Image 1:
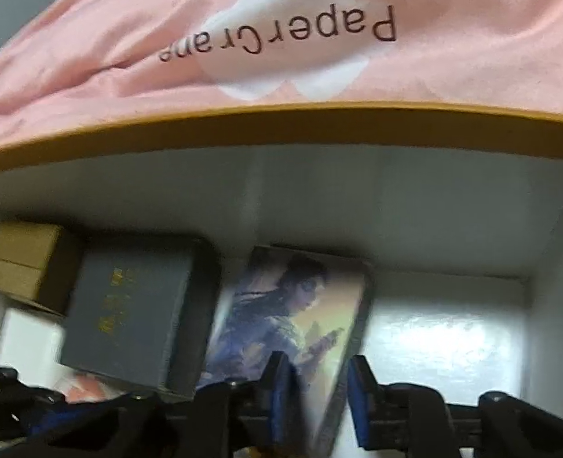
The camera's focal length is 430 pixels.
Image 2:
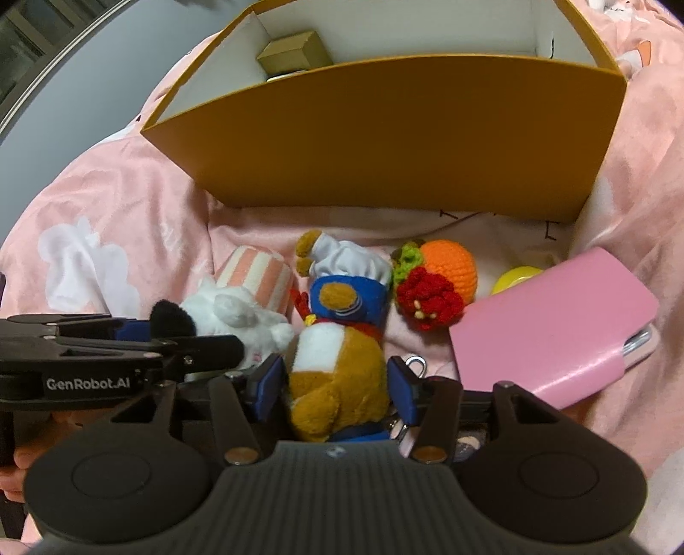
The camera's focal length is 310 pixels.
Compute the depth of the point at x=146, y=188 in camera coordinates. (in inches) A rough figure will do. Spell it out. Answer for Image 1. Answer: seven inches
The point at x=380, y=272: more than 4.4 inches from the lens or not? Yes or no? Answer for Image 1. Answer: yes
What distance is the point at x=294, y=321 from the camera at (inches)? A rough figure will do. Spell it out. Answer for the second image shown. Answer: eight inches
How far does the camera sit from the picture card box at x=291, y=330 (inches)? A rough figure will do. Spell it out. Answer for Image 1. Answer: seven inches
